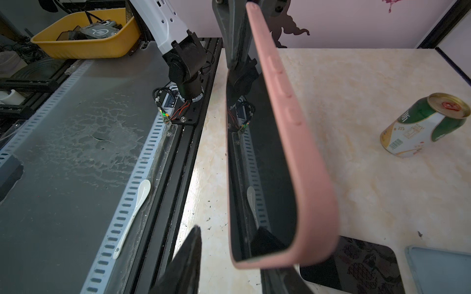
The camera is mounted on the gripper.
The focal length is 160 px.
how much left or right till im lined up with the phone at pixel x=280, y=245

1.6cm to the right

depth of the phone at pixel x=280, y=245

approx. 5.3cm

